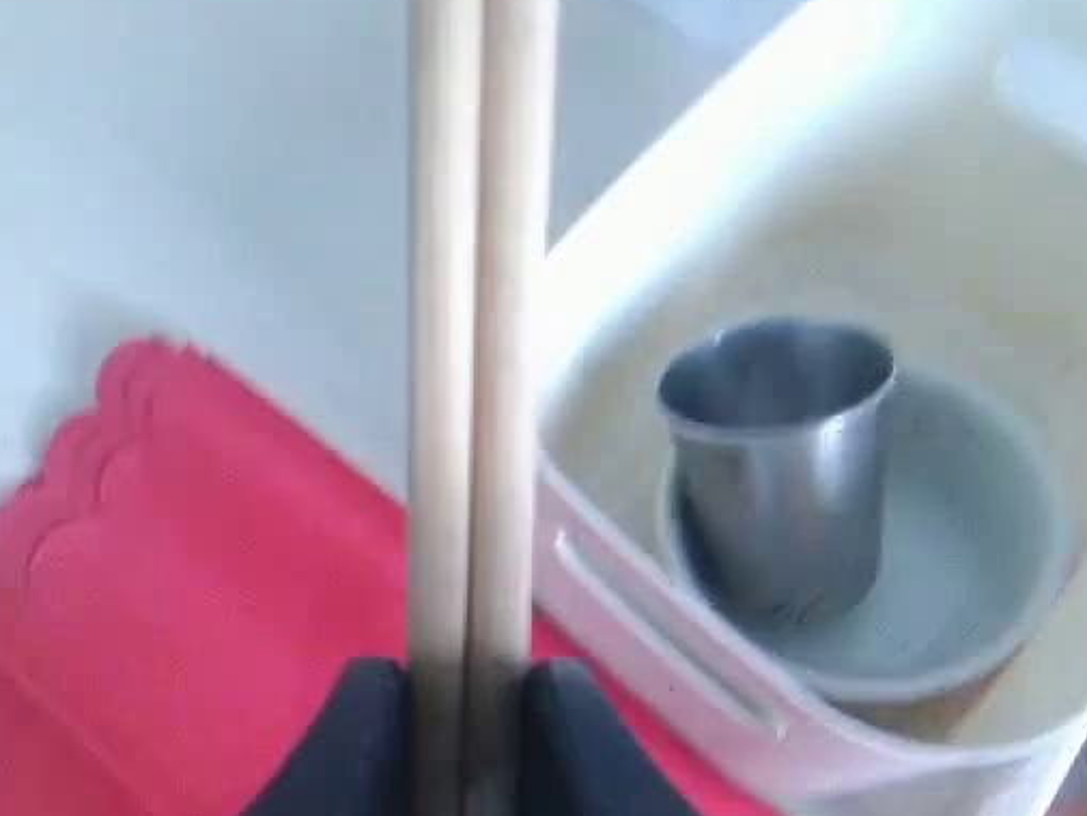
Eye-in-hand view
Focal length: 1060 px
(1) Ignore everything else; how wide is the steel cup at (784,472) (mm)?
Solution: 67 millimetres
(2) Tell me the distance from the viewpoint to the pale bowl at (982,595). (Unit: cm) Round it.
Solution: 37 centimetres
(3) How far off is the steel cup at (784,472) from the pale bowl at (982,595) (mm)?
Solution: 95 millimetres
